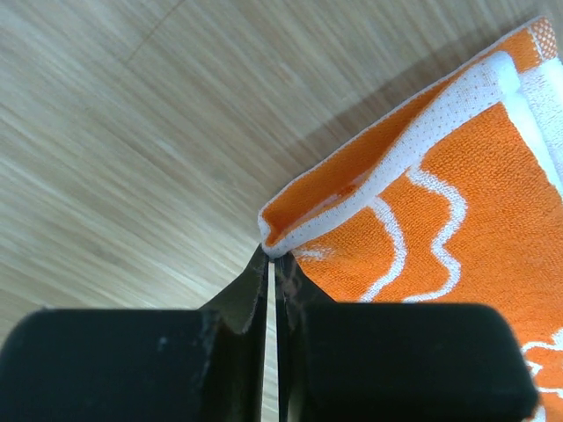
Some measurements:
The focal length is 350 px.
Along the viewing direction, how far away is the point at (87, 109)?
Approximately 0.12 meters
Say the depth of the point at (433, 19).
Approximately 0.11 meters
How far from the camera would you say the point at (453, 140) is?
Approximately 0.13 meters
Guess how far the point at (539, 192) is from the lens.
Approximately 0.14 meters
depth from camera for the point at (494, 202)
Approximately 0.15 meters
